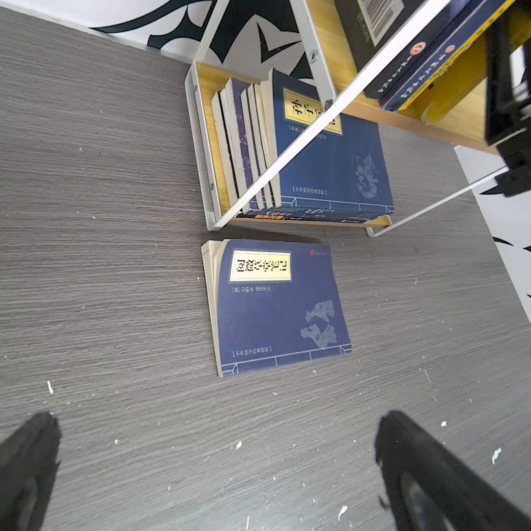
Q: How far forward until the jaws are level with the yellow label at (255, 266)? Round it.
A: 26 centimeters.
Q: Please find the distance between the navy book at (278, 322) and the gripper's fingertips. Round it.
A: The navy book at (278, 322) is 29 centimeters away.
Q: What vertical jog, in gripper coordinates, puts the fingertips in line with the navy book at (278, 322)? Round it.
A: For the arm to point straight at the navy book at (278, 322), its up/down shift in the end effector's frame is 15 centimeters down.
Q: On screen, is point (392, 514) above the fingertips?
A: No.
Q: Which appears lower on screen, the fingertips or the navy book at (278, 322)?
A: The fingertips are lower in the photo.
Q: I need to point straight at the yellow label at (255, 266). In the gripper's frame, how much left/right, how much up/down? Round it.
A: It's 5 centimeters to the right and 10 centimeters down in the gripper's frame.
